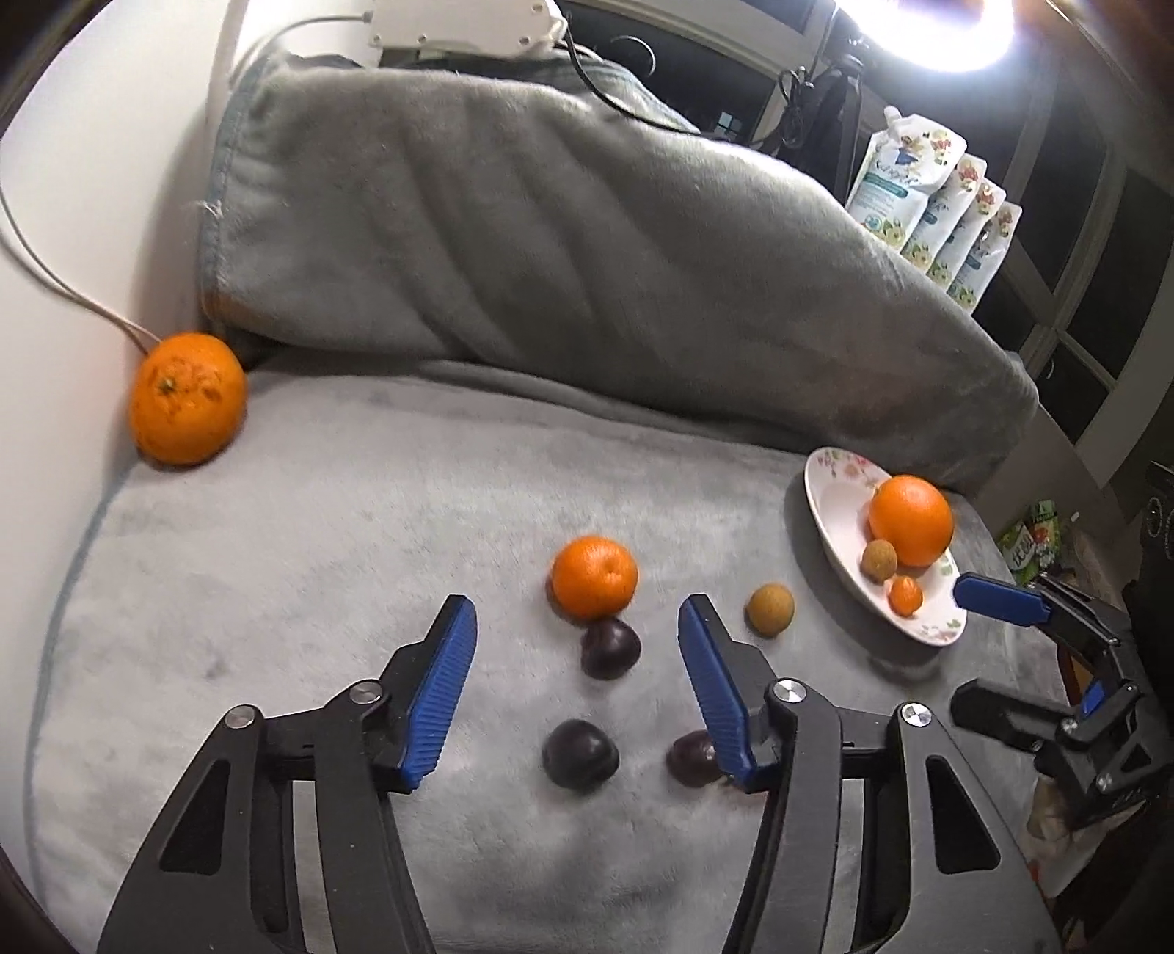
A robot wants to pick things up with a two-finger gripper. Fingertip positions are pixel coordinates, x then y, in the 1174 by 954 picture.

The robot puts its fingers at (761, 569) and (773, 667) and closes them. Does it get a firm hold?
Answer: Yes

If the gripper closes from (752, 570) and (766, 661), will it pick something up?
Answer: Yes

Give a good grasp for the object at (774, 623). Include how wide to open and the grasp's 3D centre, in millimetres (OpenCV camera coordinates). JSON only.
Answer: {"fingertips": [[737, 581], [792, 648]], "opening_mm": 48, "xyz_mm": [98, 67, 217]}

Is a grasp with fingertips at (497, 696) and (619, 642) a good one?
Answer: No

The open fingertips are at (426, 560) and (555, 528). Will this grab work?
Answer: No

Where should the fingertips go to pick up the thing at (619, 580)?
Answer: [[543, 632], [650, 590]]

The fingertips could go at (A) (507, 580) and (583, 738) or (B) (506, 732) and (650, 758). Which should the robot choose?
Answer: B

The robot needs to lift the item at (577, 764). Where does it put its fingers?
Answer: [[545, 701], [615, 808]]

